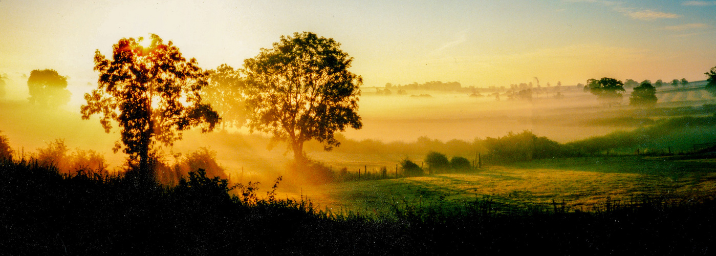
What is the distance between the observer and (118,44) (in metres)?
26.9

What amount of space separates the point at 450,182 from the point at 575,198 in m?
13.6

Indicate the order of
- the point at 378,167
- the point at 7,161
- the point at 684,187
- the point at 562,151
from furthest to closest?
the point at 562,151, the point at 378,167, the point at 684,187, the point at 7,161

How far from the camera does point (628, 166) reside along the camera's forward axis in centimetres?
4334

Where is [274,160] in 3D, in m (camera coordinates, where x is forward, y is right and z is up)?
(49.19, -11.43, -4.45)

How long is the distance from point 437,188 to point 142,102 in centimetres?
2623

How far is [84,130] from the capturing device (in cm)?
5700

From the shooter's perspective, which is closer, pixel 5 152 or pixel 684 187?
pixel 684 187

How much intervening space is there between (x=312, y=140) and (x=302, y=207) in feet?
161

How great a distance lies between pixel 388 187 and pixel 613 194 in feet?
59.7

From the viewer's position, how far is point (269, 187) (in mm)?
34062

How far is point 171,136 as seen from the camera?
28.0m

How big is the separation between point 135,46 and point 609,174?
46865 millimetres

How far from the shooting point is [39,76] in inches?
2349

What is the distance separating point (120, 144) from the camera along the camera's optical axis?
27.7 meters

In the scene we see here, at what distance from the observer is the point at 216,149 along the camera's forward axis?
201 feet

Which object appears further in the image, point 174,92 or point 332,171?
point 332,171

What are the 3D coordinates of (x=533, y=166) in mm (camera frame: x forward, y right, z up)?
(53812, 26242, -5716)

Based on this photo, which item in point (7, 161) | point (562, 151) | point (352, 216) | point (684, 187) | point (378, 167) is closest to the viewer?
point (352, 216)

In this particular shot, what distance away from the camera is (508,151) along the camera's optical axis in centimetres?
6078

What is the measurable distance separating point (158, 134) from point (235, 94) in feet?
102

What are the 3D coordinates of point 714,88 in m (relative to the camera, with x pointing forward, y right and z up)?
(70.56, 70.03, 7.70)

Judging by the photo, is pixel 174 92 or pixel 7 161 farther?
pixel 174 92
